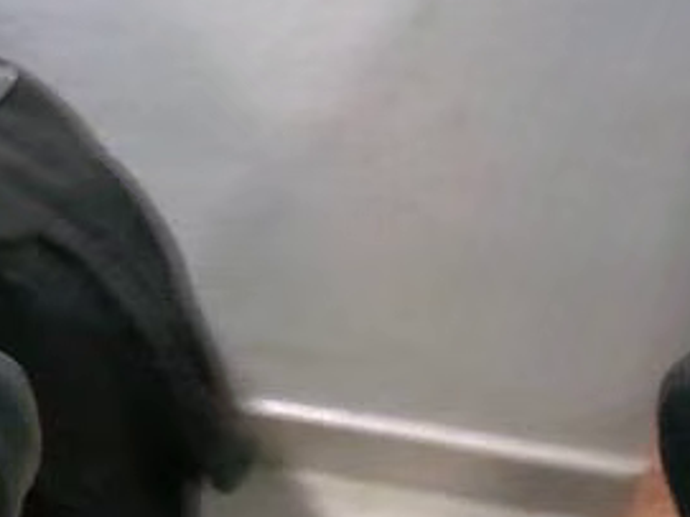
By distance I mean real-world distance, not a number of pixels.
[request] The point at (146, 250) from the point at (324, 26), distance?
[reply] approx. 30.6cm
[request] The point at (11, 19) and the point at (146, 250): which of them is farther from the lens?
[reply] the point at (11, 19)
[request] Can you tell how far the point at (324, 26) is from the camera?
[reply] approx. 87.7cm
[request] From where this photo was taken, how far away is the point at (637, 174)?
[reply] approx. 89.3cm
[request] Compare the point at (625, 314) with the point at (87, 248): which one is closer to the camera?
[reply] the point at (87, 248)
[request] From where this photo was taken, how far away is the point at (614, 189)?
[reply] approx. 90.4cm
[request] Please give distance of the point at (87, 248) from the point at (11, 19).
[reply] approx. 40.7cm
